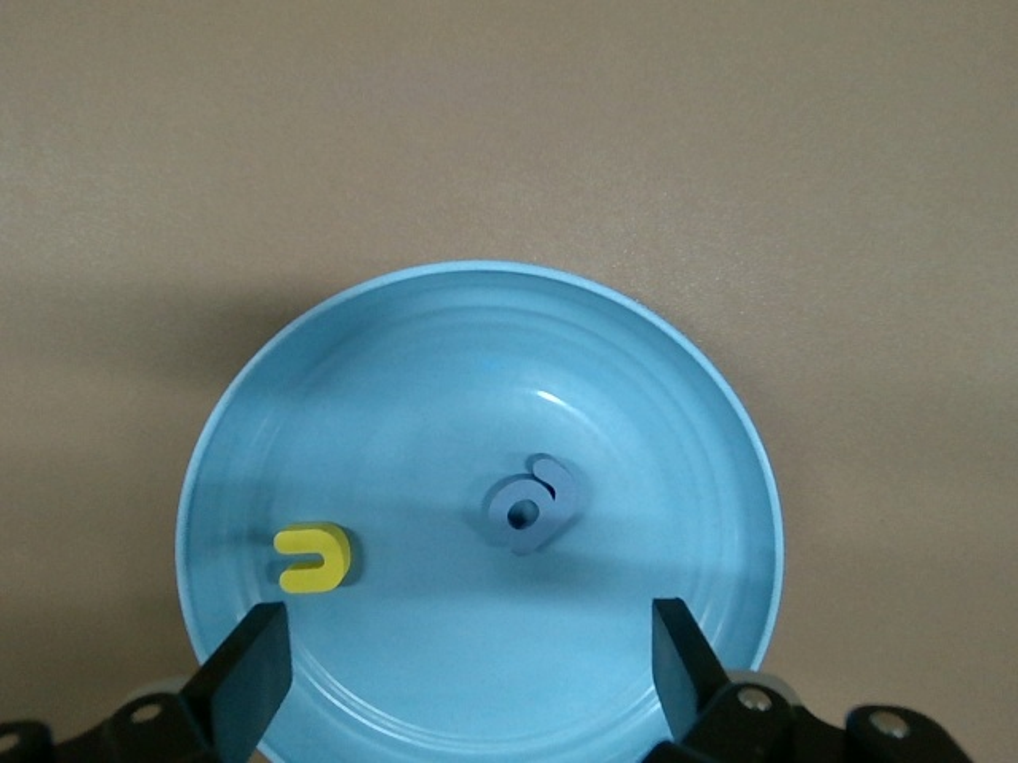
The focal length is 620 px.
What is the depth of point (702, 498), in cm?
21.2
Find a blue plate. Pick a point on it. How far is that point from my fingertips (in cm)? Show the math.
Where the fingertips would meet: pixel (471, 607), depth ≈ 16.4 cm
Blue plate: pixel (411, 398), depth ≈ 21.1 cm
Ahead = object depth - fingertip depth = 21.1 - 16.4 = 4.7 cm
Right of the fingertips ≈ -2.4 cm
Down from the fingertips ≈ -5.5 cm
Total distance = √(ahead² + right² + down²) = √(4.7² + (-2.4)² + (-5.5)²) = 7.6 cm
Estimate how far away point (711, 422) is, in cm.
20.4
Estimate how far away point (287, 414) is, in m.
0.205
